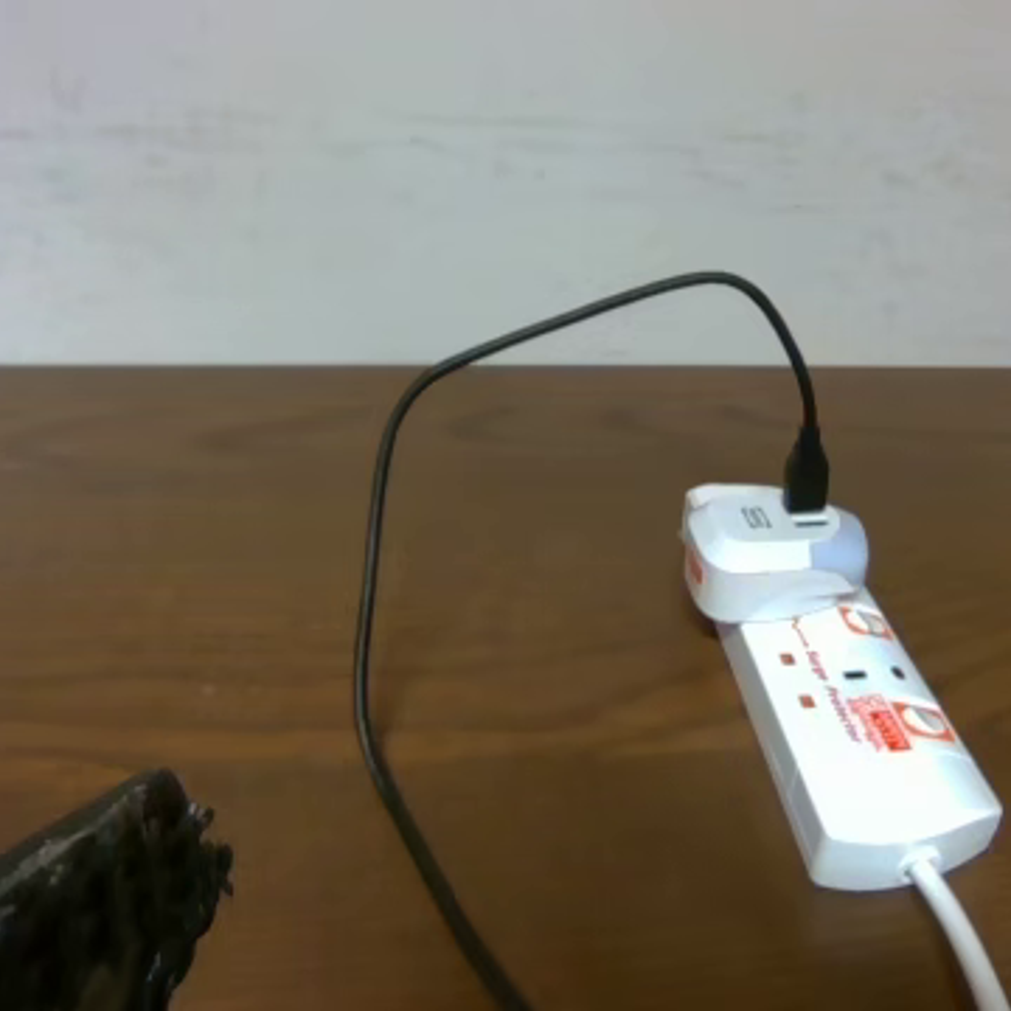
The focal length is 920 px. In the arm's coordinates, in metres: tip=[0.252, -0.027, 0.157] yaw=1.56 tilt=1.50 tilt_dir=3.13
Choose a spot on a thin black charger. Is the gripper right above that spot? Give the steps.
Thin black charger: pixel (369, 563)
Going straight down, the gripper lands: below the image
Error right in the image ≈ -0.102 m
Error up in the image ≈ 0.260 m
Image right, in the arm's axes = (cos(yaw), sin(yaw)) = (cos(1.56), sin(1.56)) = (0.011, 1.000)
Image up, in the arm's axes = (-sin(yaw), cos(yaw)) = (-1.000, 0.011)
Move = error right × image right + error up × image up = -0.102 × (0.011, 1.000) + 0.260 × (-1.000, 0.011) = (-0.261, -0.099) m
New position = tip + move = (0.252, -0.027) + (-0.261, -0.099) = (-0.009, -0.126) m
Length of the move = √((-0.261)² + (-0.099)²) = 0.279 m
Lined up (within 0.02 m)? 0.279 ≥ 0.02, so no
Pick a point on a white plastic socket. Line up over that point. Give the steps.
White plastic socket: pixel (863, 737)
Going straight down, the gripper lands: below the image
Error right in the image ≈ 0.087 m
Error up in the image ≈ 0.162 m
Image right, in the arm's axes = (cos(yaw), sin(yaw)) = (cos(1.56), sin(1.56)) = (0.011, 1.000)
Image up, in the arm's axes = (-sin(yaw), cos(yaw)) = (-1.000, 0.011)
Move = error right × image right + error up × image up = 0.087 × (0.011, 1.000) + 0.162 × (-1.000, 0.011) = (-0.161, 0.089) m
New position = tip + move = (0.252, -0.027) + (-0.161, 0.089) = (0.091, 0.062) m
Length of the move = √((-0.161)² + 0.089²) = 0.184 m
Lined up to begin with (within 0.02 m)? 0.184 ≥ 0.02, so no
